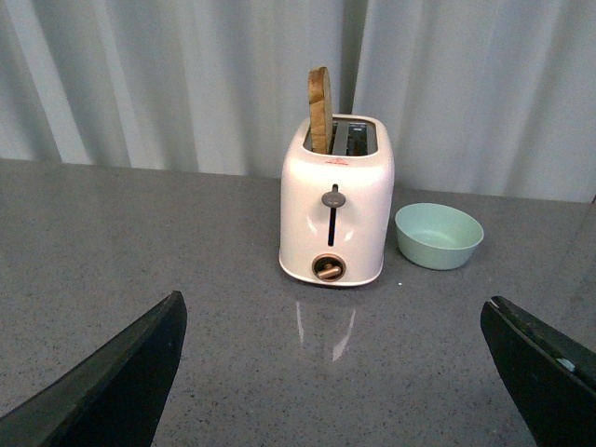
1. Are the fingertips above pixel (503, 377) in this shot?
yes
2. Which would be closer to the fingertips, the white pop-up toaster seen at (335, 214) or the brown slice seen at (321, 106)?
the white pop-up toaster
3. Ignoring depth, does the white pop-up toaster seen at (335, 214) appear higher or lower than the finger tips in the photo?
higher
